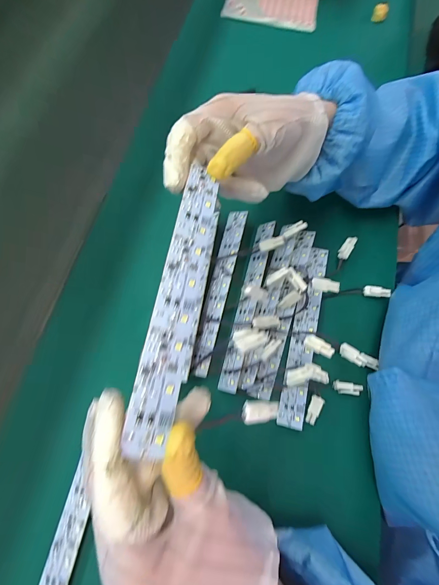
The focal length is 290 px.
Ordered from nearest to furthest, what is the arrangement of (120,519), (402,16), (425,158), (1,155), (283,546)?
(120,519)
(283,546)
(425,158)
(1,155)
(402,16)

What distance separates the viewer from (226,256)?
1.074ft

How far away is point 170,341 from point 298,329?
0.593 ft

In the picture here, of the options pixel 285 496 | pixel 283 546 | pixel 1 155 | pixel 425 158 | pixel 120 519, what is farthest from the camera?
pixel 1 155

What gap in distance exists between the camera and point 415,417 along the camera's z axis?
200 millimetres

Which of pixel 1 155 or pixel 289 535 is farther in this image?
pixel 1 155

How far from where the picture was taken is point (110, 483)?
0.129 m

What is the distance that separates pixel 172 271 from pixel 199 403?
0.081 metres

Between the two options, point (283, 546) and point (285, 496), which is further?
point (285, 496)

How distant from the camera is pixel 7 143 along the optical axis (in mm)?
414

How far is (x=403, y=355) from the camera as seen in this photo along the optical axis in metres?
0.227

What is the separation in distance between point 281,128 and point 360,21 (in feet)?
1.574

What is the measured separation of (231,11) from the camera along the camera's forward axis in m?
0.477

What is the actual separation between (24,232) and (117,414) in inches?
18.47

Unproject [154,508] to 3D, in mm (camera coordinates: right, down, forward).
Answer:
(-33, 108, 144)

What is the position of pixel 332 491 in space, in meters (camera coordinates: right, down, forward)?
(0.105, 0.185, 0.268)

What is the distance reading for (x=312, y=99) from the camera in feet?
0.737

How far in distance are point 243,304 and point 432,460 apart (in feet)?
0.631

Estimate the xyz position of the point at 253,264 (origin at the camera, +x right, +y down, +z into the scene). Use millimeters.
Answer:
(39, -32, 327)

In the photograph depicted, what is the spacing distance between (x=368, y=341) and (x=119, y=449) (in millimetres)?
293

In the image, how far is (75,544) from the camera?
24.1 cm

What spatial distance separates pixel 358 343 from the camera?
13.16 inches
